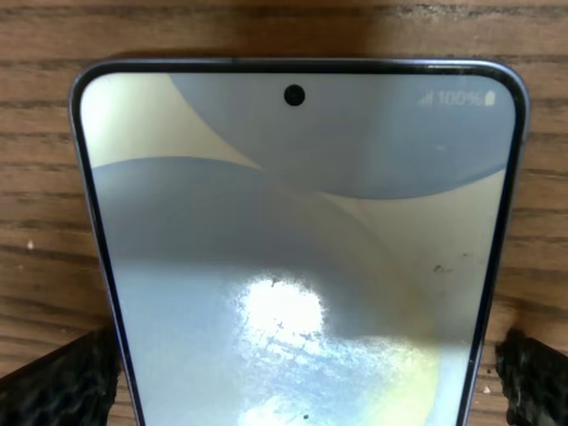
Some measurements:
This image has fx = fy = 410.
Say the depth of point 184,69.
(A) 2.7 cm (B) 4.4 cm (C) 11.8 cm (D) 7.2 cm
D
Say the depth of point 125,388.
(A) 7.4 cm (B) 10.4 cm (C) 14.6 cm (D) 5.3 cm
B
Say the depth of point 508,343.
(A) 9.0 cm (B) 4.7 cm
A
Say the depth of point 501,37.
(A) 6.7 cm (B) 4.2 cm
A
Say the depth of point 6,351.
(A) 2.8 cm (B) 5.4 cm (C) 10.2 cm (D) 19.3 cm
C
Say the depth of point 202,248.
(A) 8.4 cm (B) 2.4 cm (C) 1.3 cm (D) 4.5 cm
A
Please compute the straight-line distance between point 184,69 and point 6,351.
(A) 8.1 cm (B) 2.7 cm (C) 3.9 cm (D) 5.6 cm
A
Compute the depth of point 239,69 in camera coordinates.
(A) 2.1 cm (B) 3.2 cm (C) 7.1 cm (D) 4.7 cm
C
